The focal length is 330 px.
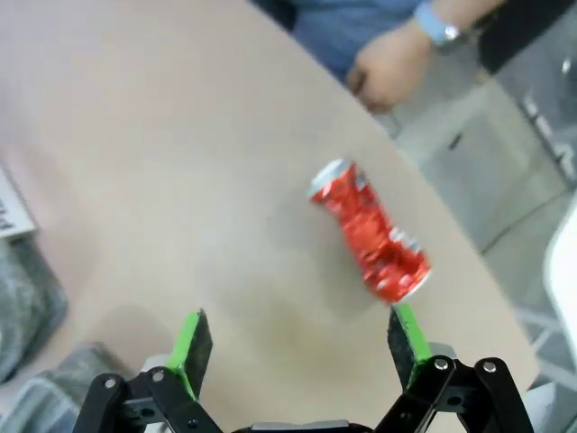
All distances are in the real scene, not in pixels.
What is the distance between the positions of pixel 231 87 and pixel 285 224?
0.141 m

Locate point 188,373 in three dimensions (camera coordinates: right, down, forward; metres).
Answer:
(-0.035, 0.052, 0.103)

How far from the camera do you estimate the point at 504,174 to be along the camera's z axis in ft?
4.013

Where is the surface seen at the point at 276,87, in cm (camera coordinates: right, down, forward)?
(-1.2, -13.0, 29.7)

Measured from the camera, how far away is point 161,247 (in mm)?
286

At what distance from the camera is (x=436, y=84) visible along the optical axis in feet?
4.012

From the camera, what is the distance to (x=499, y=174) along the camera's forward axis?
1222 millimetres

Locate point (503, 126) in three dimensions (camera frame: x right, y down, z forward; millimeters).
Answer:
(977, -441, 1234)

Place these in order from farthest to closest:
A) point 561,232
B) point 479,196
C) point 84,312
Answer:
point 479,196, point 561,232, point 84,312

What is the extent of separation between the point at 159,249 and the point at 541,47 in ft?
6.074

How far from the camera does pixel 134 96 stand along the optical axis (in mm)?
292

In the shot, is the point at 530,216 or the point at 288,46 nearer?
the point at 288,46

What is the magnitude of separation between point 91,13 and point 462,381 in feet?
1.571

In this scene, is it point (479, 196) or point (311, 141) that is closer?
point (311, 141)

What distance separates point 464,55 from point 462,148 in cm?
47.5

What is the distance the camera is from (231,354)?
0.929ft

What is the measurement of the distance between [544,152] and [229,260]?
165.9 cm

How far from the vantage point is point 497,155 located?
1226mm

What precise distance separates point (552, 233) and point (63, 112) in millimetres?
1785

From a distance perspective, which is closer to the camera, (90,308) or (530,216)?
(90,308)

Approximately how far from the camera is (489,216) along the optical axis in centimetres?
121.2

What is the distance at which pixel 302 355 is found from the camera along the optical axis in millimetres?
286

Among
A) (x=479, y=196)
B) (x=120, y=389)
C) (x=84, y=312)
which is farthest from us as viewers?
(x=479, y=196)
